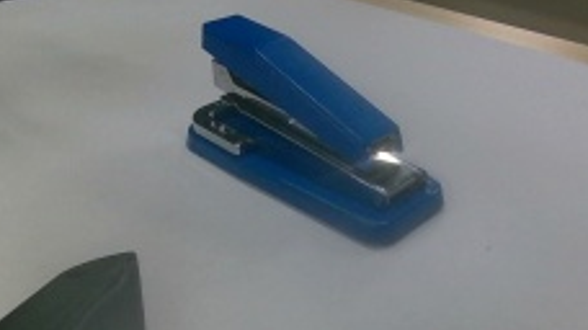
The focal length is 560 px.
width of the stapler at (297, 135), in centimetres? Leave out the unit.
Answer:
5.7
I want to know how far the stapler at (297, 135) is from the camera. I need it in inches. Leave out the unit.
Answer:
10.0
